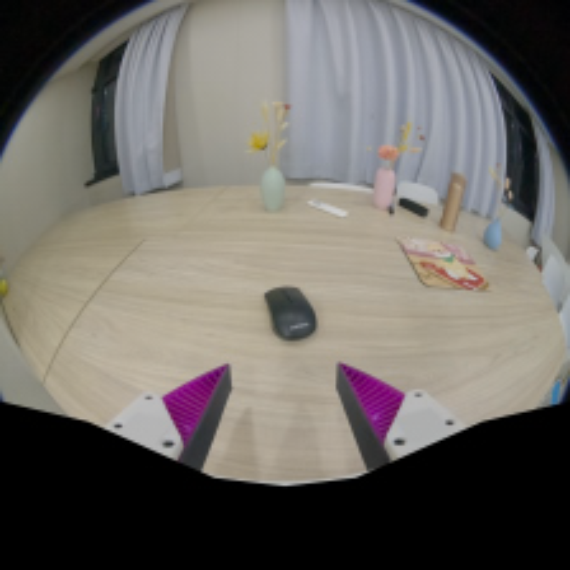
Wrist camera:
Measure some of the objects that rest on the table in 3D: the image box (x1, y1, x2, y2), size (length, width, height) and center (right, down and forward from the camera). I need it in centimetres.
1. black computer mouse: [265, 288, 316, 341]; [8.7, 5.6, 3.3]; [0.5, 4.0, 31.1] cm

